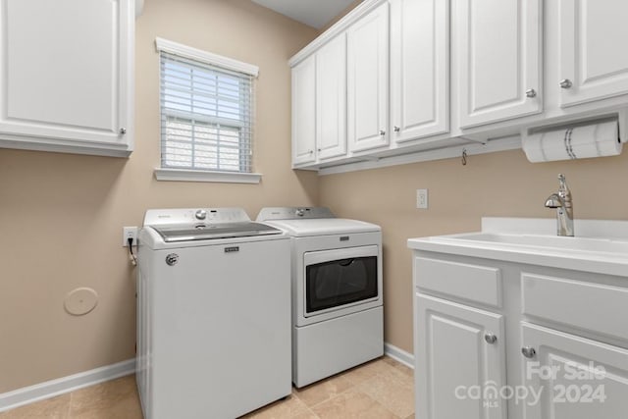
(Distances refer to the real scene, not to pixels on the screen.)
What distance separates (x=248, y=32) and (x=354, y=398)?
2.66 metres

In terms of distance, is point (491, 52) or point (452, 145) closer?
point (491, 52)

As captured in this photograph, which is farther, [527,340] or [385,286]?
[385,286]

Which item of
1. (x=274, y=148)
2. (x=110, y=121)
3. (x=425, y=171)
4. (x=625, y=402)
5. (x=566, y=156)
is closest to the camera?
(x=625, y=402)

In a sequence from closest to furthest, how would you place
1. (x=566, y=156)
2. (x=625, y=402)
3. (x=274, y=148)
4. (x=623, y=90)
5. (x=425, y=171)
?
(x=625, y=402) → (x=623, y=90) → (x=566, y=156) → (x=425, y=171) → (x=274, y=148)

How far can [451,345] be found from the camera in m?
1.26

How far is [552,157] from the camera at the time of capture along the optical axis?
138 cm

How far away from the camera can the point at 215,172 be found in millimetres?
2307

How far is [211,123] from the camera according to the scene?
236 centimetres

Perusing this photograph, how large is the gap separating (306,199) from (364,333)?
48.2 inches

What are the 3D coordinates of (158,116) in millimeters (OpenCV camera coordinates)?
(-1044, -626, 2125)

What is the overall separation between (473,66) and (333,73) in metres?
1.06

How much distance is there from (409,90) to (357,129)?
0.44 m

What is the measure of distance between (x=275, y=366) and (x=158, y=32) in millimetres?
2222

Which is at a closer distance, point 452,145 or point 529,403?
point 529,403

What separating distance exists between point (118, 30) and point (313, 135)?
53.1 inches

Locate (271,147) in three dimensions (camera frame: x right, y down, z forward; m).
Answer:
(-0.35, -0.51, 2.62)

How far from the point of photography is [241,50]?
2463mm

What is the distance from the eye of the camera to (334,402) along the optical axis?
68.4 inches

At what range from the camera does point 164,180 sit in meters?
2.14

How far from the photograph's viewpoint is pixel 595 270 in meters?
0.89

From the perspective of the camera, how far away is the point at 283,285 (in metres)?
1.74

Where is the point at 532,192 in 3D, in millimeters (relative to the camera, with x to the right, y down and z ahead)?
(1059, -81, 1536)
